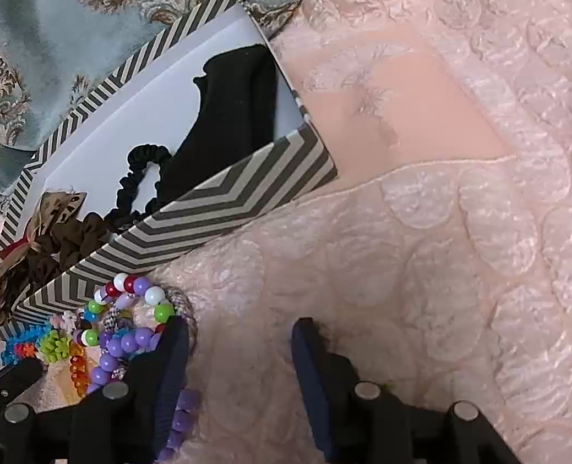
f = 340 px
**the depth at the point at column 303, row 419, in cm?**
Approximately 10.2 centimeters

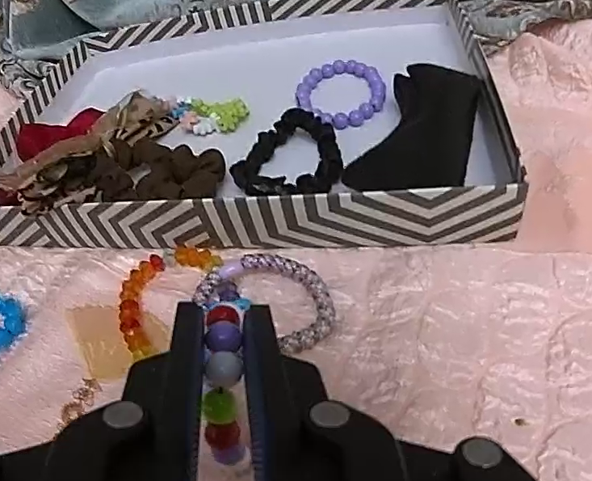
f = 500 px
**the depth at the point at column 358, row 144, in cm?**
Approximately 28.1 centimeters

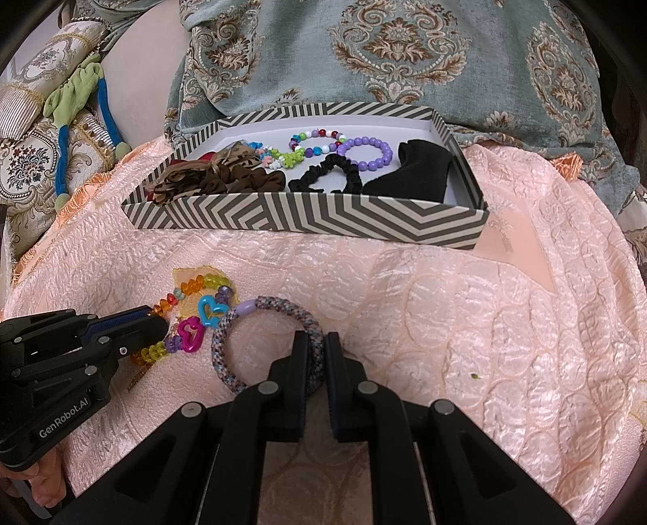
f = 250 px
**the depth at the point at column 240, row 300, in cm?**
Approximately 14.5 centimeters

